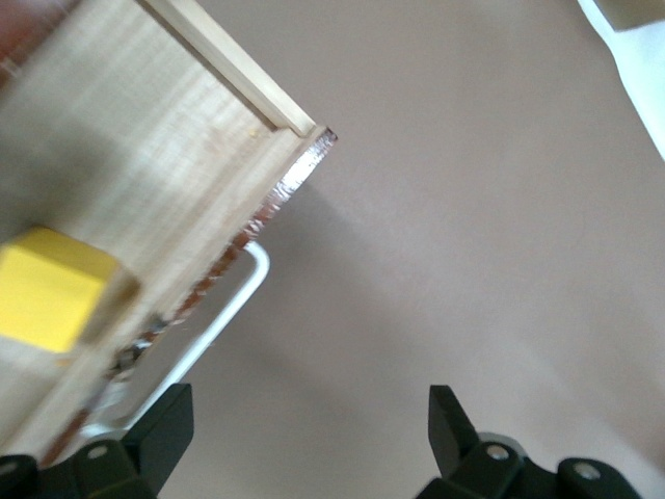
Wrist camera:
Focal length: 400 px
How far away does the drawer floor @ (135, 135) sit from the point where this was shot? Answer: 25.5 cm
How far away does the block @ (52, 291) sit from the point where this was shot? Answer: 22.1 cm
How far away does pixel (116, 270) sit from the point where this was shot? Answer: 26.8 cm
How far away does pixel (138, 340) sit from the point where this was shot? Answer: 22.4 cm
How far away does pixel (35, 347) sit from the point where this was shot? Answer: 27.5 cm
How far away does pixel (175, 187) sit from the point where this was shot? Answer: 26.9 cm
